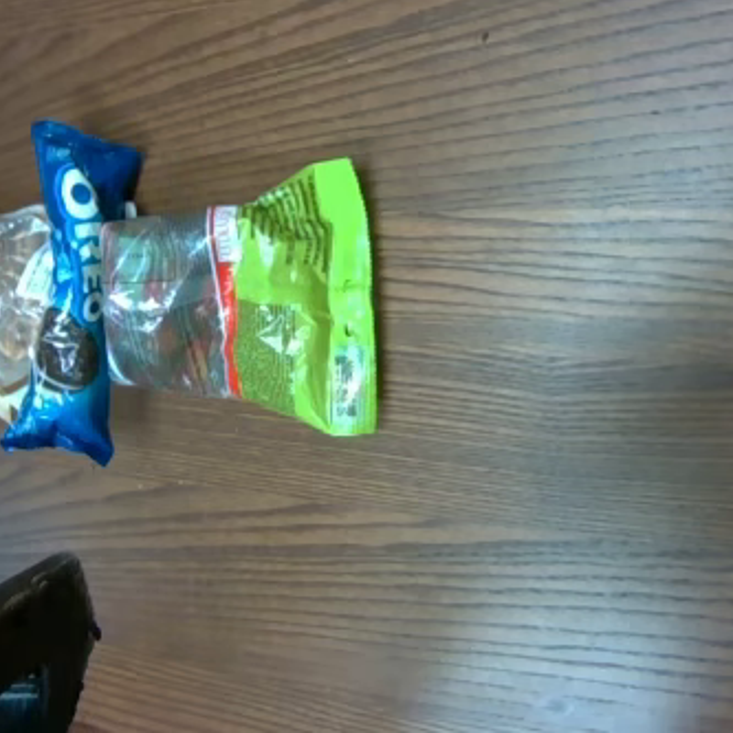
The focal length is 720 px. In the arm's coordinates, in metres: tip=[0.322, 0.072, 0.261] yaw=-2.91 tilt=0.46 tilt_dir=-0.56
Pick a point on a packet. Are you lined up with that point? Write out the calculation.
Packet: at (238, 311)
Where the gripper would land: (598, 348)
Gap right in the picture ≈ -0.175 m
Gap up in the picture ≈ 0.016 m
Picture right, in the arm's axes = (cos(yaw), sin(yaw)) = (cos(-2.91), sin(-2.91)) = (-0.973, -0.230)
Picture up, in the arm's axes = (-sin(yaw), cos(yaw)) = (0.230, -0.973)
Move = gap right * picture right + gap up * picture up = -0.175 * (-0.973, -0.230) + 0.016 * (0.230, -0.973) = (0.174, 0.025) m
Goal = tip + move = (0.322, 0.072) + (0.174, 0.025) = (0.496, 0.097) m
Length of the move = sqrt(0.174^2 + 0.025^2) = 0.176 m
Lined up (within 0.02 m)? 0.176 >= 0.02, so no
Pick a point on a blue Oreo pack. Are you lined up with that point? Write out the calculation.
Blue Oreo pack: at (89, 168)
Where the gripper would land: (598, 348)
Gap right in the picture ≈ -0.280 m
Gap up in the picture ≈ 0.094 m
Picture right, in the arm's axes = (cos(yaw), sin(yaw)) = (cos(-2.91), sin(-2.91)) = (-0.973, -0.230)
Picture up, in the arm's axes = (-sin(yaw), cos(yaw)) = (0.230, -0.973)
Move = gap right * picture right + gap up * picture up = -0.280 * (-0.973, -0.230) + 0.094 * (0.230, -0.973) = (0.294, -0.027) m
Goal = tip + move = (0.322, 0.072) + (0.294, -0.027) = (0.616, 0.045) m
Length of the move = sqrt(0.294^2 + (-0.027)^2) = 0.295 m
Lined up (within 0.02 m)? 0.295 >= 0.02, so no
